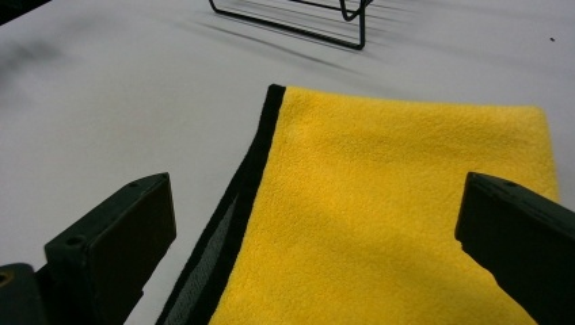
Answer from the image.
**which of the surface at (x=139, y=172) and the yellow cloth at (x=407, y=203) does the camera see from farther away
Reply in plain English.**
Of the surface at (x=139, y=172) and the yellow cloth at (x=407, y=203), the one sitting further away is the surface at (x=139, y=172).

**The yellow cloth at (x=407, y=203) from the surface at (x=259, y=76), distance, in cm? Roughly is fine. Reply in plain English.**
Measured in 3D, the distance from the yellow cloth at (x=407, y=203) to the surface at (x=259, y=76) is 16 centimeters.

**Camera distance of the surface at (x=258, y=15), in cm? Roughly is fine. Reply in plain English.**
The surface at (x=258, y=15) appears at a camera distance of 32 centimeters.

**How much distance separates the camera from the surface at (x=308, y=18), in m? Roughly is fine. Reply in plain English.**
In this image, the depth of the surface at (x=308, y=18) is roughly 0.29 meters.

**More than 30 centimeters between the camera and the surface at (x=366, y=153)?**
No

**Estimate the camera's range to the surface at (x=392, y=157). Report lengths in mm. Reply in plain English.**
The surface at (x=392, y=157) sits 170 millimeters from the camera.

